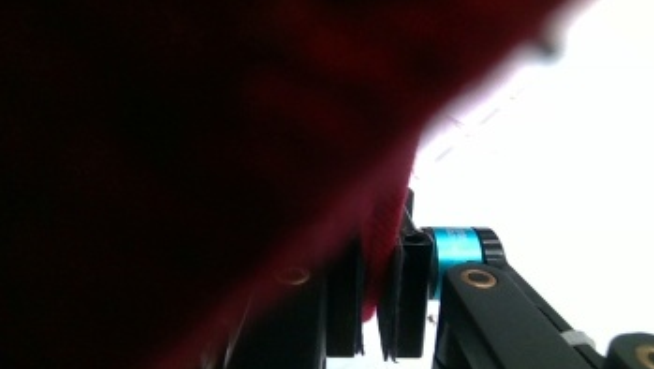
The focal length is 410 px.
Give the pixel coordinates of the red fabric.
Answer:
(208, 156)

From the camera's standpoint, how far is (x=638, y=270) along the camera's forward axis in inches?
9.42

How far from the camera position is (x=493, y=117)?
0.341 metres

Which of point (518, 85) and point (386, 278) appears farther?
point (518, 85)

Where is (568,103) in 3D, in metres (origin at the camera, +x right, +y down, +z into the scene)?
(0.202, -0.067, 0.342)

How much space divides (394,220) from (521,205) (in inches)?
8.77

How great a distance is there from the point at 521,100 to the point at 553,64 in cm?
6.3

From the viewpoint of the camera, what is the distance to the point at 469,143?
0.325 metres

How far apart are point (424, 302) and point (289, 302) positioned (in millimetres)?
34

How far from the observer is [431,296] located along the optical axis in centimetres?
8.7

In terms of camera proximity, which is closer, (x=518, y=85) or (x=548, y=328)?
(x=548, y=328)

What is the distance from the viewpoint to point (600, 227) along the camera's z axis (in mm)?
261

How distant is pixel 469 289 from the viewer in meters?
0.071

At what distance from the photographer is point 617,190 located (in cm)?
27.9

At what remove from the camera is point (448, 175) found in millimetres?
305

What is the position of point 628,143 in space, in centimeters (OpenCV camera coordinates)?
(22.6, -3.1, 30.5)

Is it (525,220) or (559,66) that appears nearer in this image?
(525,220)

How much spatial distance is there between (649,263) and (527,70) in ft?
0.668
